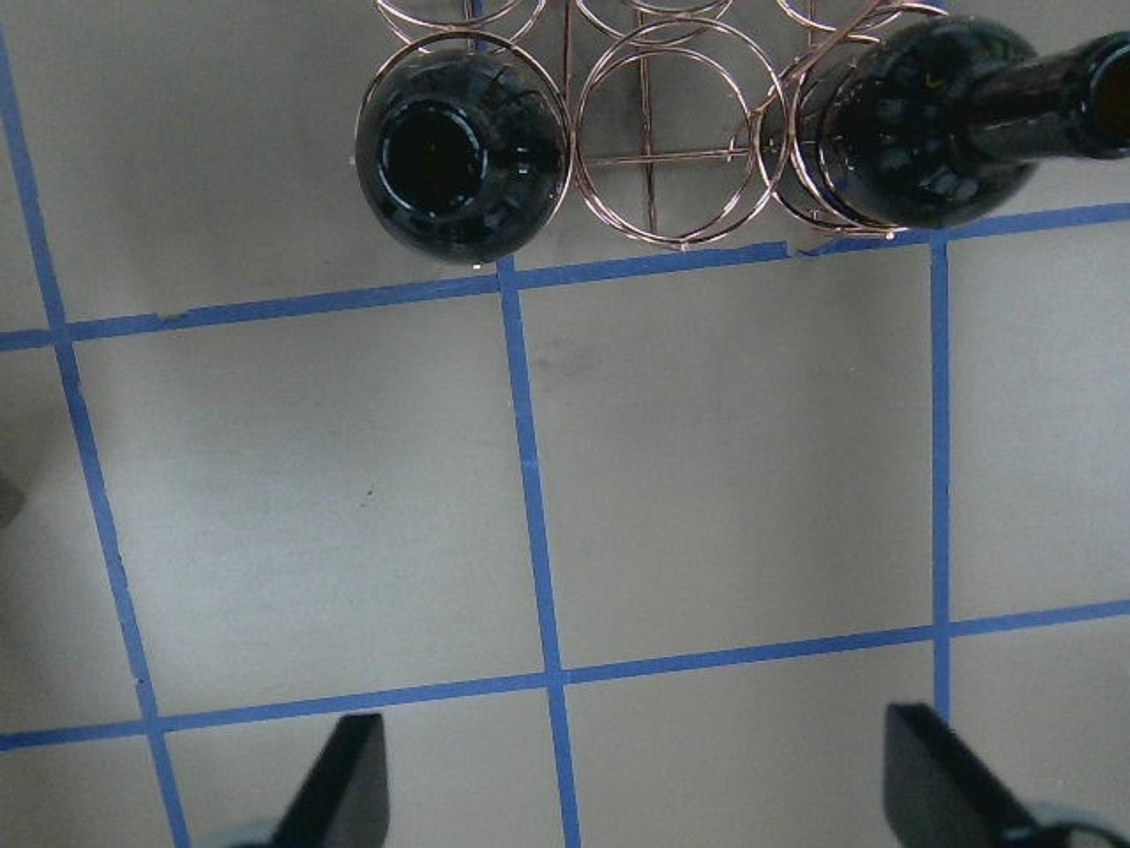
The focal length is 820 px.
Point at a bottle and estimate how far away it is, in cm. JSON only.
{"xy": [461, 158], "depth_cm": 18.7}
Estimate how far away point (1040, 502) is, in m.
0.483
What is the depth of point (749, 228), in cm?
44.1
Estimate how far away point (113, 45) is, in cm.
41.0
